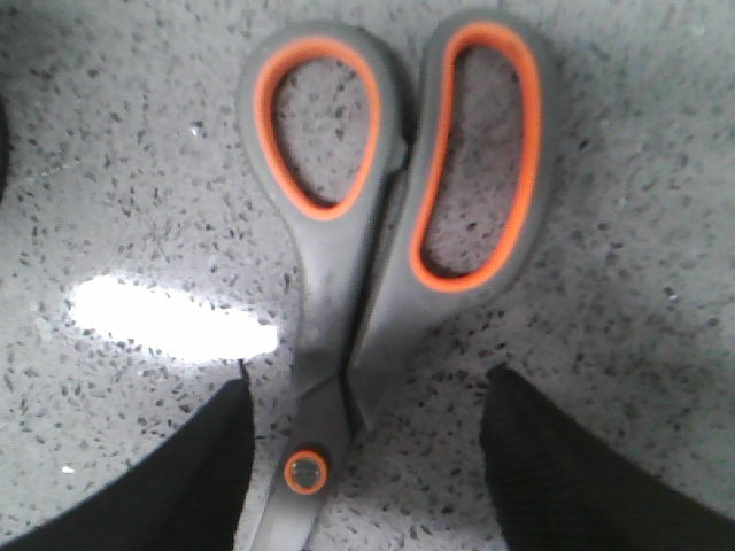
offset to the scissors seen at (x=361, y=330), gripper frame: left by 3 mm; up by 9 mm; forward by 21 mm
